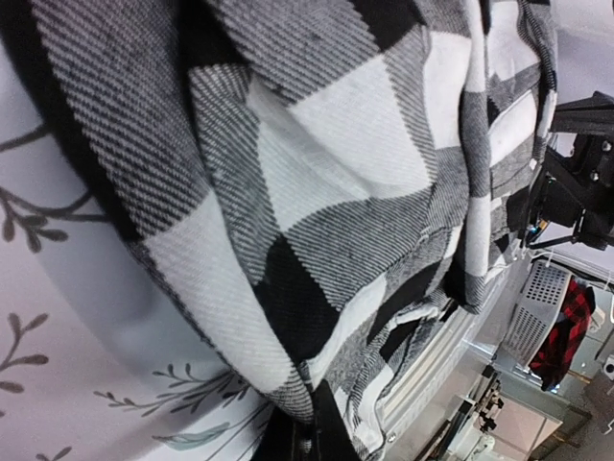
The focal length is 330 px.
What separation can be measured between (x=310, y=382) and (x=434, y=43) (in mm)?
93

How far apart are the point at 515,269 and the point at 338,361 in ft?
1.537

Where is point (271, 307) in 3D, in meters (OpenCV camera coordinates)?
(-0.007, 0.017, 0.067)

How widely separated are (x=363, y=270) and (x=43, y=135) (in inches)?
3.13

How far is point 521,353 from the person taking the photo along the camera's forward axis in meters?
0.715

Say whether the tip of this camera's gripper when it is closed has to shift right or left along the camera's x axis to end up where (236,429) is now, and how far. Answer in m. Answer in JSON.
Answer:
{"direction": "left", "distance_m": 0.025}

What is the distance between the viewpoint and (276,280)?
68mm

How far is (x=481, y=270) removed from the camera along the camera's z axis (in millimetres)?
127

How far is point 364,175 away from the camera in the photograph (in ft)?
0.212

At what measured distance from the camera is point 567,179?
0.158 meters

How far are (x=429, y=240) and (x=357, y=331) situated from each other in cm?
3.9

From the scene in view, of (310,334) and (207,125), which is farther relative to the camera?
(310,334)

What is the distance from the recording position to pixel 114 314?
0.061 meters

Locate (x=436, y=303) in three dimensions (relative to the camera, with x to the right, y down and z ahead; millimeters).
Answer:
(66, 39, 152)

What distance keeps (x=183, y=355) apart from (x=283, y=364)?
0.030 metres

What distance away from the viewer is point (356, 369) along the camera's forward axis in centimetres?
11.4

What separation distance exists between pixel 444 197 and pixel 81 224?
0.102 metres

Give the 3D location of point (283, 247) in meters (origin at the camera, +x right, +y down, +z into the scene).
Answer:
(-0.004, 0.004, 0.068)

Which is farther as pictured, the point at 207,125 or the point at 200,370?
the point at 200,370

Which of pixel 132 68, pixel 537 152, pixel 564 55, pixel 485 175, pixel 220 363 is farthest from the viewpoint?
pixel 564 55

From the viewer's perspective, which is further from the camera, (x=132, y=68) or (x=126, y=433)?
(x=126, y=433)

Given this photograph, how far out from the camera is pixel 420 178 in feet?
0.237

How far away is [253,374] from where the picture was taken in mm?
61

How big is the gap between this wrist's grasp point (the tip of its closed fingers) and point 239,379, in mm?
21

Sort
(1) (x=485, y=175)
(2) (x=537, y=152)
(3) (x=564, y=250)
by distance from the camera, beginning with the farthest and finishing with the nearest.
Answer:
1. (3) (x=564, y=250)
2. (2) (x=537, y=152)
3. (1) (x=485, y=175)

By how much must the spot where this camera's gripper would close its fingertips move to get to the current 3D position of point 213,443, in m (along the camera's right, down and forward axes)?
(-0.032, 0.024, 0.001)

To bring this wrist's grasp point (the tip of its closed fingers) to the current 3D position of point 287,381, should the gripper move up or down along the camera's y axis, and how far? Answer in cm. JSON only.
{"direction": "up", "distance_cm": 1.7}
